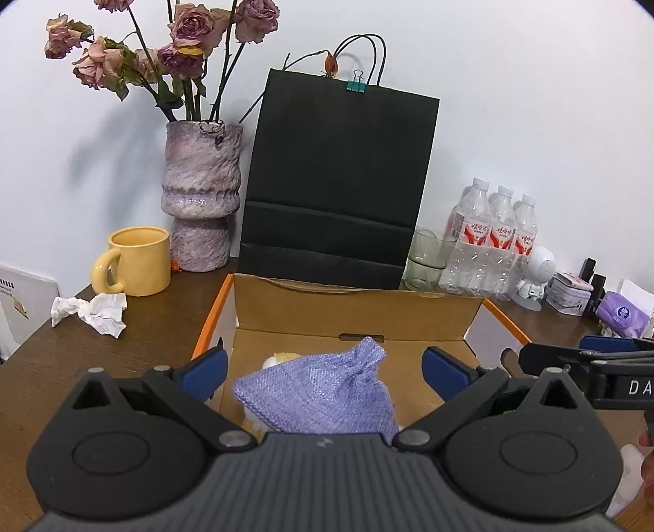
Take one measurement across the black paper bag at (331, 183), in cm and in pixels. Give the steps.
Real span: about 25.1 cm
Endpoints: (249, 167), (421, 201)
Span in pixels = sqrt((421 - 249)^2 + (201 - 167)^2) = 175 px
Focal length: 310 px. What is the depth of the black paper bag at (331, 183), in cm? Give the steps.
Depth = focal length * real span / span in pixels = 310 * 25.1 / 175 = 44.5 cm
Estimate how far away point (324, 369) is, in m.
0.207
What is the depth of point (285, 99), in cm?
37.6
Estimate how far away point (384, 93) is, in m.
0.376
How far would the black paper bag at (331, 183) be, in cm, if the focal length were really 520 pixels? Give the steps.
Depth = focal length * real span / span in pixels = 520 * 25.1 / 175 = 74.6 cm
